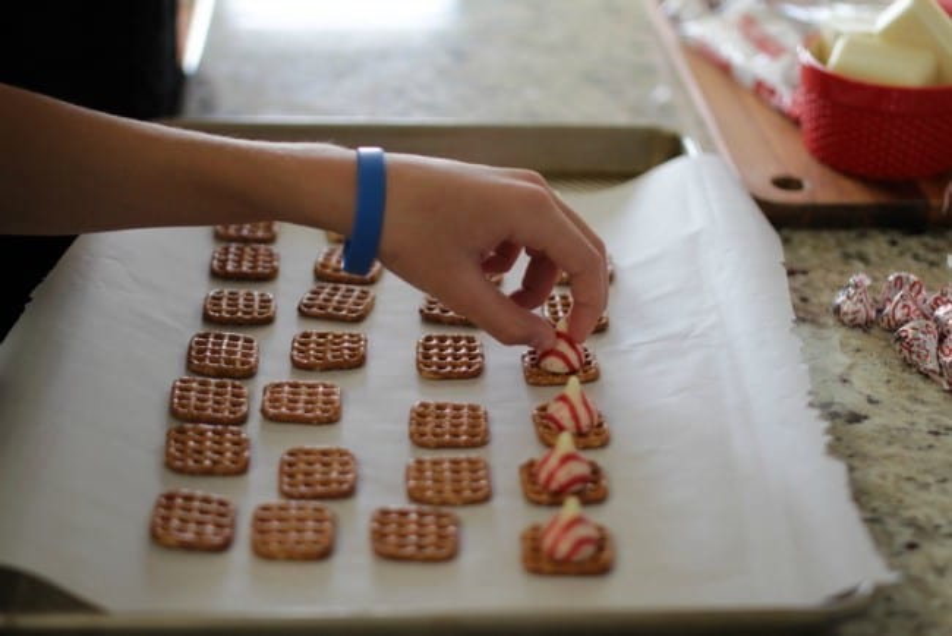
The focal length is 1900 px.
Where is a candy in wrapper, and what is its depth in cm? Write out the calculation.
Pixel: (919, 345)
Endpoints: (907, 323), (933, 375)
Apparent size = √((933 − 907)² + (375 − 323)²) = 58 px
Real size ≈ 2.4 cm
Distance = focal length × real size ÷ apparent size = 1900 × 2.4 ÷ 58 = 78.6 cm
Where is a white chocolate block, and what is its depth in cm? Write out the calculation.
Pixel: (882, 62)
Endpoints: (831, 52), (936, 72)
Apparent size = √((936 − 831)² + (72 − 52)²) = 107 px
Real size ≈ 4.9 cm
Distance = focal length × real size ÷ apparent size = 1900 × 4.9 ÷ 107 = 87.0 cm
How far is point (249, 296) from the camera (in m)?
0.824
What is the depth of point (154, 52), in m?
0.946
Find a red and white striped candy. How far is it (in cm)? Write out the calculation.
Pixel: (563, 468)
Endpoints: (560, 493), (567, 431)
Apparent size = √((567 − 560)² + (493 − 431)²) = 62 px
Real size ≈ 2.3 cm
Distance = focal length × real size ÷ apparent size = 1900 × 2.3 ÷ 62 = 70.5 cm
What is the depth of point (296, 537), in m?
0.671
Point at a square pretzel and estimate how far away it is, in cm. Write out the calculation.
Pixel: (566, 567)
Endpoints: (523, 553), (614, 560)
Apparent size = √((614 − 523)² + (560 − 553)²) = 91 px
Real size ≈ 3.2 cm
Distance = focal length × real size ÷ apparent size = 1900 × 3.2 ÷ 91 = 66.8 cm
